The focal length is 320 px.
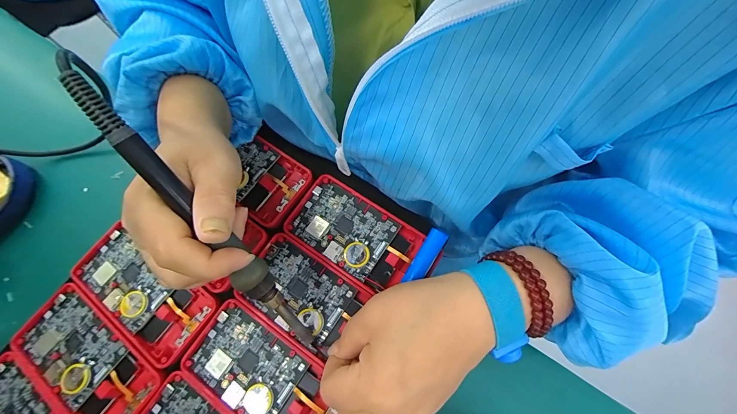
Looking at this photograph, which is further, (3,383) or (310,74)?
(3,383)

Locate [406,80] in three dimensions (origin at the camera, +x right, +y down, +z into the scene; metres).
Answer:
(0.020, -0.067, 0.171)

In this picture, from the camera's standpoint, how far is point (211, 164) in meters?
0.189

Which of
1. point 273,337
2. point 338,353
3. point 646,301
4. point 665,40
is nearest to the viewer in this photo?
point 665,40

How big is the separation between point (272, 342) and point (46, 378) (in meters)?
0.177

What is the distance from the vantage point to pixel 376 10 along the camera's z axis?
7.28 inches

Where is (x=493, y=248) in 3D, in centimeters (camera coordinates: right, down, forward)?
(9.2, 3.0, 23.9)

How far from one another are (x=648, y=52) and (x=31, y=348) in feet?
1.473

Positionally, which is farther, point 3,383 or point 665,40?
point 3,383

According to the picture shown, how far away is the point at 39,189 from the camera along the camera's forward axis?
325 mm

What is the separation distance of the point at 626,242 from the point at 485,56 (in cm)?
12.7

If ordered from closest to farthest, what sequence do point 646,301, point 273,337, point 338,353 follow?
point 646,301, point 338,353, point 273,337

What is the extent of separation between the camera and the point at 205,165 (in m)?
0.187

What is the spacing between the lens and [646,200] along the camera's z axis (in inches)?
7.18

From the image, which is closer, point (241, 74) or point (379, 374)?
point (379, 374)

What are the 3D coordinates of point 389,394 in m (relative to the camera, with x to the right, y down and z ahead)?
(0.012, 0.102, 0.176)

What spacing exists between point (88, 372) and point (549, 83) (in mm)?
364

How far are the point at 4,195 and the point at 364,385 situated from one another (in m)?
0.372

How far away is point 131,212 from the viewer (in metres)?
0.174

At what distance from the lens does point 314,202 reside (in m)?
0.282

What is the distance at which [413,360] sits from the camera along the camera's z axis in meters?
0.179

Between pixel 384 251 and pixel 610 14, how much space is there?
0.634 feet

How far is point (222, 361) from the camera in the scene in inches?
9.70
